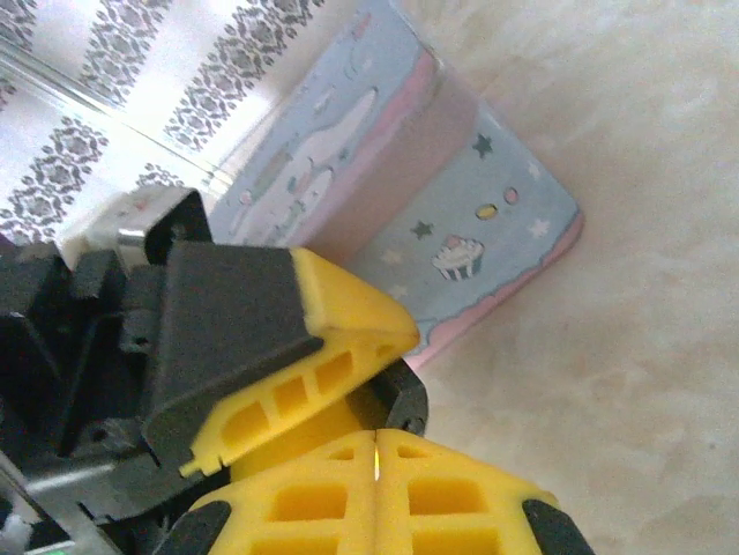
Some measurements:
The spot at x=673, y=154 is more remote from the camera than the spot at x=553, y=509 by 0.075m.
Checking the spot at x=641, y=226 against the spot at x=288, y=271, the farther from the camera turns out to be the spot at x=641, y=226.
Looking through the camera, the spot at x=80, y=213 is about 0.707m away.
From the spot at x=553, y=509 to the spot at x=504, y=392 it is 0.089m.
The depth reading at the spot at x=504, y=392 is 0.149m.
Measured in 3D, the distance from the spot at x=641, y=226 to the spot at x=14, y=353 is 0.161m.
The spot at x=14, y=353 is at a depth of 0.086m.
